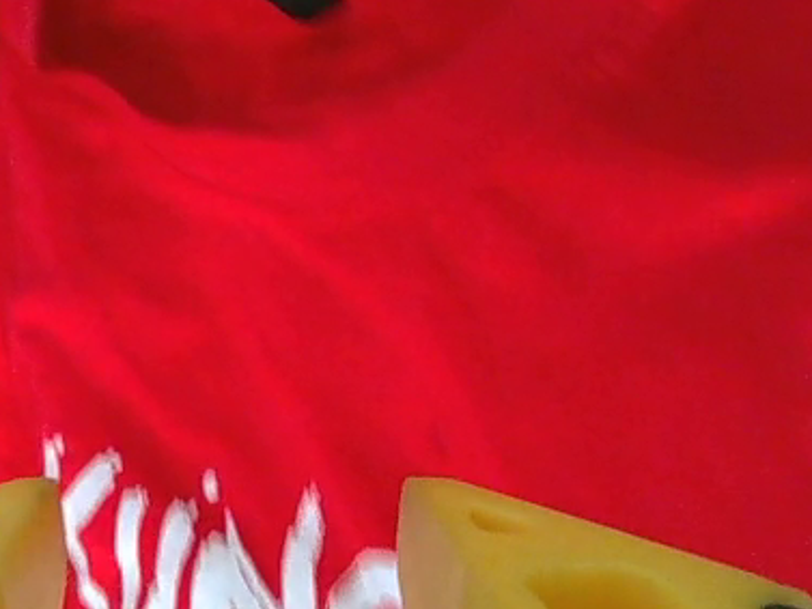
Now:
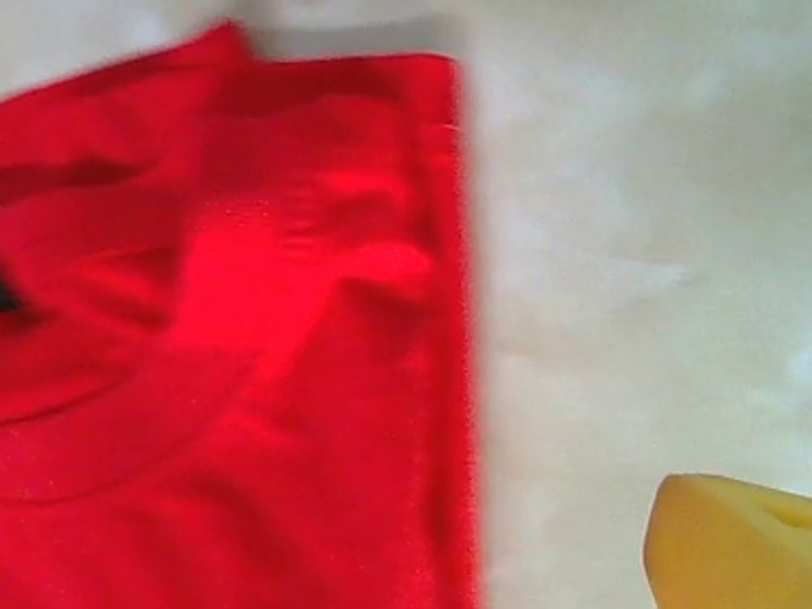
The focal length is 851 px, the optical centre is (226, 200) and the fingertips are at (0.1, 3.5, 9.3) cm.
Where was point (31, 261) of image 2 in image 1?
out of view
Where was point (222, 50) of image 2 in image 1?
out of view
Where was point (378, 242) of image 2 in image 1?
out of view
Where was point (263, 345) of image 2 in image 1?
out of view
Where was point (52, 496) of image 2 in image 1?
[373, 189]
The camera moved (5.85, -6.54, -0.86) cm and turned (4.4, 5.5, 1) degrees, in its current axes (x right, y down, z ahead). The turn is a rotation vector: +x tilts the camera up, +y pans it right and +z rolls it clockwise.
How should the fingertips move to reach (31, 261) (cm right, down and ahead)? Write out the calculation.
Same point in image 1: out of view, so can't triangulate
Depth by eye ≈ 20.7 cm
Right of the camera = (x - centre x) · depth / focal length = (31 - 226) · 20.7 / 851 = -4.7 cm
Down from the camera = (y - centre y) · depth / focal length = (261 - 200) · 20.7 / 851 = 1.5 cm
Offset = (right, down, depth) - fingertips = (-4.7, 1.5, 20.7) - (0.1, 3.5, 9.3) = (-4.8, -2.0, 11.4) cm
Between the fingers? no
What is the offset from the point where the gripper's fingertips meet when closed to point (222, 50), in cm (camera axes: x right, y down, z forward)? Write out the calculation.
Same point in image 1: out of view, so can't triangulate
Depth by eye ≈ 19.8 cm
Right of the camera = (x - centre x) · depth / focal length = (222 - 226) · 19.8 / 851 = -0.1 cm
Down from the camera = (y - centre y) · depth / focal length = (50 - 200) · 19.8 / 851 = -3.5 cm
Offset = (right, down, depth) - fingertips = (-0.1, -3.5, 19.8) - (0.1, 3.5, 9.3) = (-0.2, -7.0, 10.5) cm
Between the fingers? no
